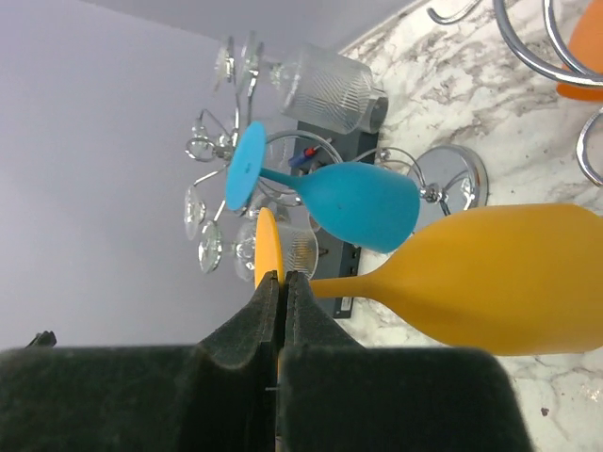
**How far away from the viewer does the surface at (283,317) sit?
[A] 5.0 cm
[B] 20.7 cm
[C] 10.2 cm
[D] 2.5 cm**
C

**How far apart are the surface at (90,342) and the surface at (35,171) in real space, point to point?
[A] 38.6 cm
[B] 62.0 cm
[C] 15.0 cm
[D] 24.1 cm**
A

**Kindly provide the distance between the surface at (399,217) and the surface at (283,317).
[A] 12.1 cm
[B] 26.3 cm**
B

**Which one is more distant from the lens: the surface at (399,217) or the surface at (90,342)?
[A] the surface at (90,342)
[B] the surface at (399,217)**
A

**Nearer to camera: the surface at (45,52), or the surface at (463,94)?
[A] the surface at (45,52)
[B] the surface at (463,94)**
B

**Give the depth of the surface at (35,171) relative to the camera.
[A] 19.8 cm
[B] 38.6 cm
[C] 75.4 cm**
C

